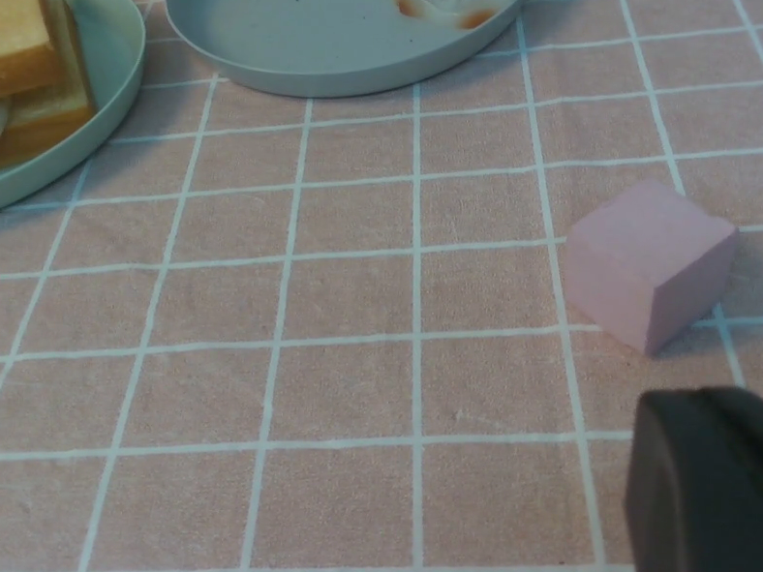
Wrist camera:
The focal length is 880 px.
- the pink cube located at (x=651, y=248), width
Report lengths in cm. Leave out the unit.
= 5.0
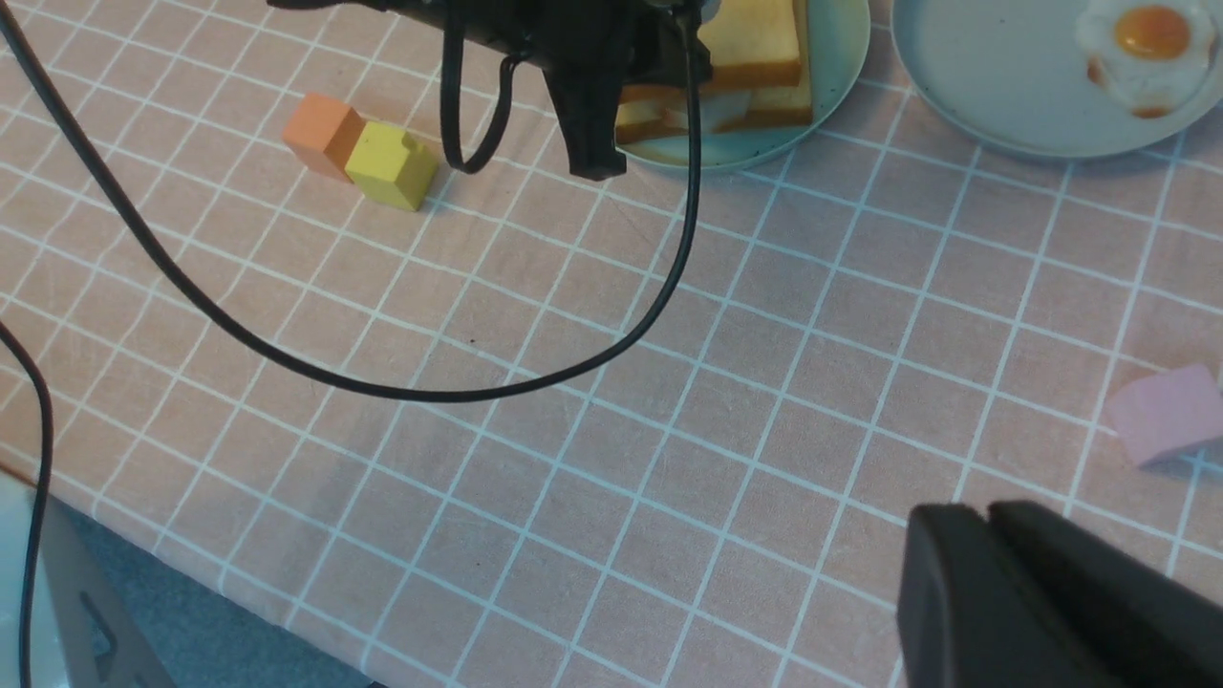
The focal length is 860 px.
- the orange cube located at (x=320, y=135), width
Report lengths in cm. Leave out the unit.
= 4.1
